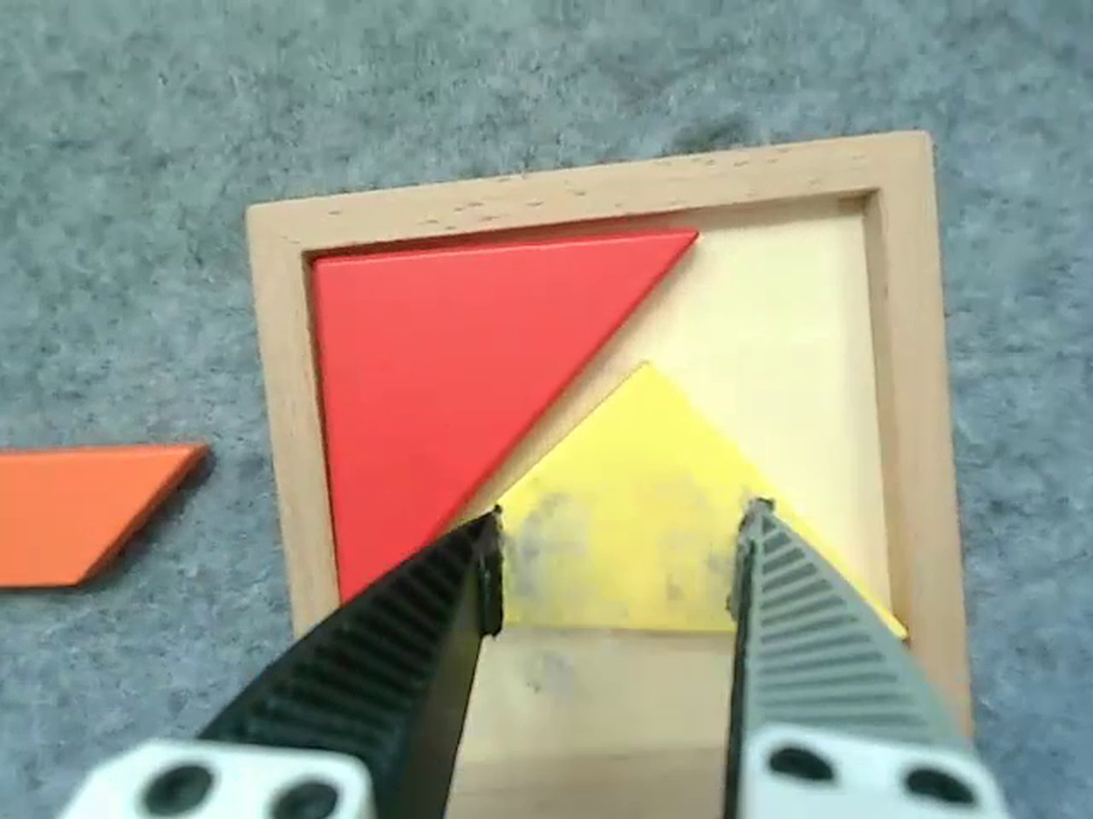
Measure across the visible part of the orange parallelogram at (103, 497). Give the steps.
Physical size ≈ 2.3 cm
Opposite edges: (101, 446), (107, 565)
Size in the image = √((107 − 101)² + (565 − 446)²) = 119 px
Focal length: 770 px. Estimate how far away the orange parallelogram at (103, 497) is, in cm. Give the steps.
Distance = focal length × physical size / size in the image = 770 × 2.3 / 119 = 14.9 cm
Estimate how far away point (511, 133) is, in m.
0.147
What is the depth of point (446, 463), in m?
0.141
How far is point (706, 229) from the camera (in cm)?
14.5
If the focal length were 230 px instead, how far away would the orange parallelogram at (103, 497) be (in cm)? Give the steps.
Distance = focal length × physical size / size in the image = 230 × 2.3 / 119 = 4.4 cm
